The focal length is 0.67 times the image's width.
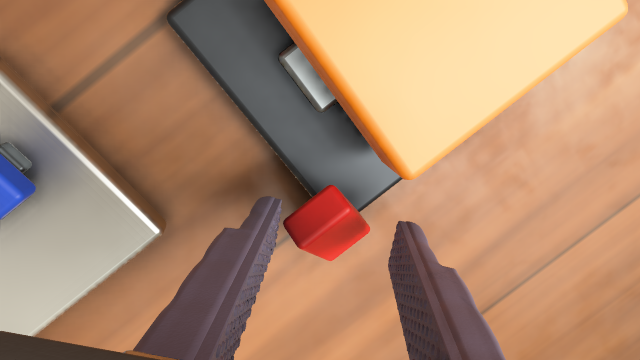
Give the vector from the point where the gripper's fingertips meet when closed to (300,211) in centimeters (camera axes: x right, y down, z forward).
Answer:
(-1.6, -1.1, -1.1)

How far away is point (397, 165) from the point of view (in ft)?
0.61

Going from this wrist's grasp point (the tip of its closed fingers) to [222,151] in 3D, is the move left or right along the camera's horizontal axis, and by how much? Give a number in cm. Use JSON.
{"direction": "left", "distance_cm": 6.0}

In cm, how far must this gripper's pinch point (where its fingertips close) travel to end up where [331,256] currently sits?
2.9

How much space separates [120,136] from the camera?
0.22 m

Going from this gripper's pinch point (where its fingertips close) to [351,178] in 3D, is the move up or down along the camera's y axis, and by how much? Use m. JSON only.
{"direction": "up", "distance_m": 0.026}

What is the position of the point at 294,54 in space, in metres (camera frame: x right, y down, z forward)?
(-0.012, -0.058, 0.203)

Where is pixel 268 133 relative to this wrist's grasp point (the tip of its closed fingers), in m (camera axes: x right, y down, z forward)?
(-0.034, -0.049, 0.015)

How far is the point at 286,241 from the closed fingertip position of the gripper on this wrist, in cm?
5.7

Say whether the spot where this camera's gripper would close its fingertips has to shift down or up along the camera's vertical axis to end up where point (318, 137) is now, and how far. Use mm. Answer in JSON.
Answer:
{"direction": "up", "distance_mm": 47}

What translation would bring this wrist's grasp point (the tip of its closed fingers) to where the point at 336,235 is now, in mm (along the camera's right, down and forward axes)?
(0, 1, -1)

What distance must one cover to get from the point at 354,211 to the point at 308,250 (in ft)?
0.09

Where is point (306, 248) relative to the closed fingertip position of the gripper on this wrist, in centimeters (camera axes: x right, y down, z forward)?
(-1.3, 0.5, -1.3)

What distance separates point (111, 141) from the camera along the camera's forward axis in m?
0.22

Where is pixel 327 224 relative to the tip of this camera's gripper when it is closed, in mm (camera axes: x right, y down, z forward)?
(-4, -6, -16)

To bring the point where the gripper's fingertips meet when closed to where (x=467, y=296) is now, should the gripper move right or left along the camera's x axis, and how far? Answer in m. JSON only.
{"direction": "right", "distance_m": 0.040}

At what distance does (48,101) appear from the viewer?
213mm

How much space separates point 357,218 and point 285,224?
3.4 centimetres

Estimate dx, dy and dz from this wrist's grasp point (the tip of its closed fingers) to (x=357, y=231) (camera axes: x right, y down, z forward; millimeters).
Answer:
(12, 1, 15)

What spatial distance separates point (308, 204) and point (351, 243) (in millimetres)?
50
